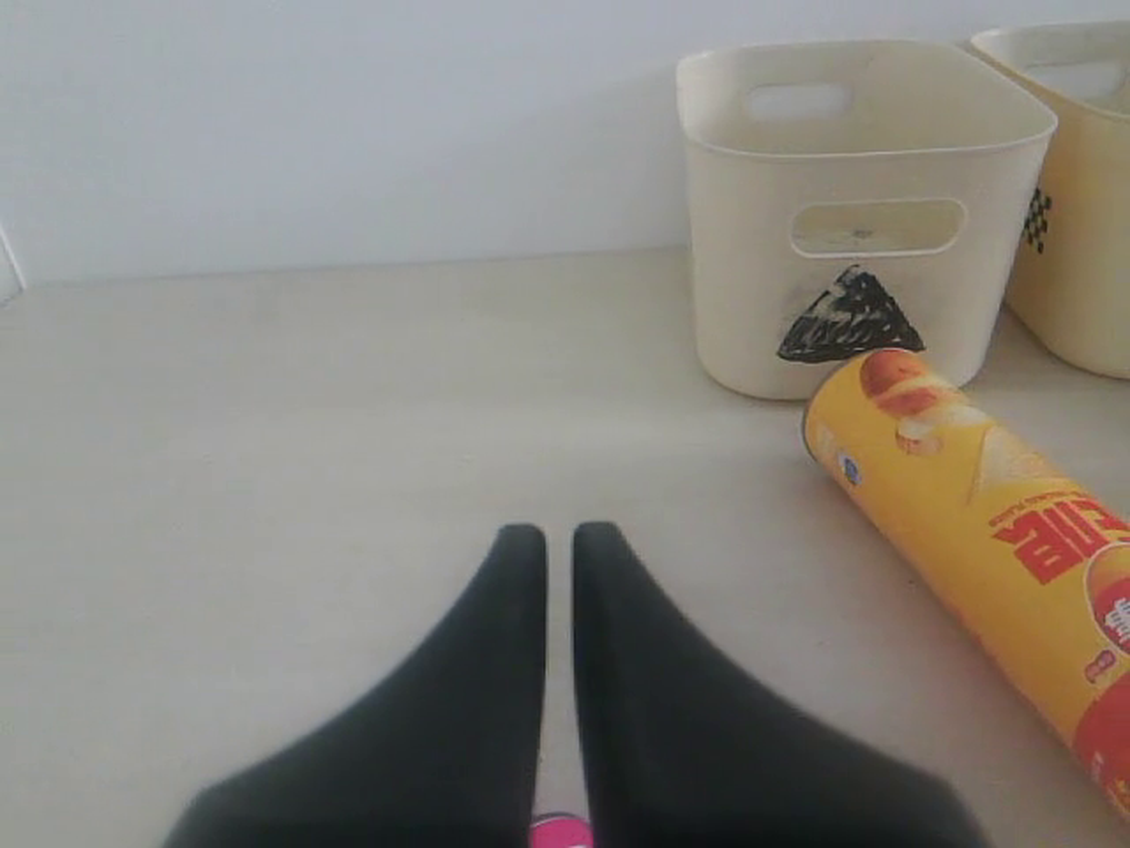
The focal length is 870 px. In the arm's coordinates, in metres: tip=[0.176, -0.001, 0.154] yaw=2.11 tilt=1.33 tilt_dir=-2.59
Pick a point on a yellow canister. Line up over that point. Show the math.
Yellow canister: pixel (989, 529)
Going straight down, the gripper lands: below the picture
Error right in the picture ~ 0.142 m
Error up in the picture ~ 0.144 m
Picture right, in the arm's axes = (cos(yaw), sin(yaw)) = (cos(2.11), sin(2.11)) = (-0.513, 0.858)
Picture up, in the arm's axes = (-sin(yaw), cos(yaw)) = (-0.858, -0.513)
Move = error right * picture right + error up * picture up = 0.142 * (-0.513, 0.858) + 0.144 * (-0.858, -0.513) = (-0.196, 0.048) m
Goal = tip + move = (0.176, -0.001) + (-0.196, 0.048) = (-0.020, 0.047) m
Distance to move = sqrt((-0.196)**2 + 0.048**2) = 0.202 m
Lined up before moving (within 0.02 m)? 0.202 >= 0.02, so no
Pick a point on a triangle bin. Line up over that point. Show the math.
Triangle bin: pixel (866, 175)
Going straight down, the gripper lands: below the picture
Error right in the picture ~ 0.134 m
Error up in the picture ~ 0.301 m
Picture right, in the arm's axes = (cos(yaw), sin(yaw)) = (cos(2.11), sin(2.11)) = (-0.513, 0.858)
Picture up, in the arm's axes = (-sin(yaw), cos(yaw)) = (-0.858, -0.513)
Move = error right * picture right + error up * picture up = 0.134 * (-0.513, 0.858) + 0.301 * (-0.858, -0.513) = (-0.327, -0.039) m
Goal = tip + move = (0.176, -0.001) + (-0.327, -0.039) = (-0.151, -0.040) m
Distance to move = sqrt((-0.327)**2 + (-0.039)**2) = 0.329 m
Lined up before moving (within 0.02 m)? 0.329 >= 0.02, so no
